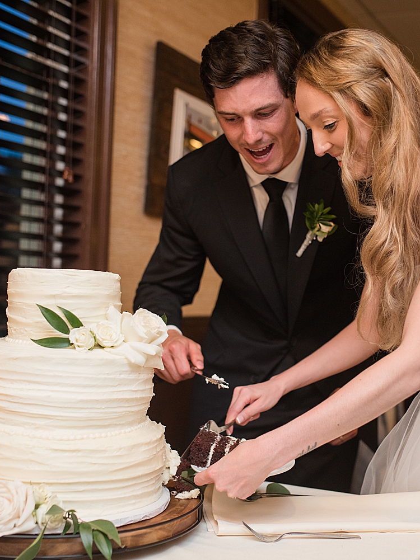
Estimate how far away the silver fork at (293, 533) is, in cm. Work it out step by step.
Edge pixels: (242, 524), (360, 537)
True size ~ 20.9 cm
Apparent size = sqrt((360 - 242)**2 + (537 - 524)**2) = 119 px
Focal length ~ 680 px
Distance from the camera = focal length * true size / apparent size = 680 * 20.9 / 119 = 119.4 cm
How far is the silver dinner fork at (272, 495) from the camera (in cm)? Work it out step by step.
Edge pixels: (245, 501), (310, 495)
True size ~ 13.2 cm
Apparent size = sqrt((310 - 245)**2 + (501 - 495)**2) = 65 px
Distance from the camera = focal length * true size / apparent size = 680 * 13.2 / 65 = 138.1 cm
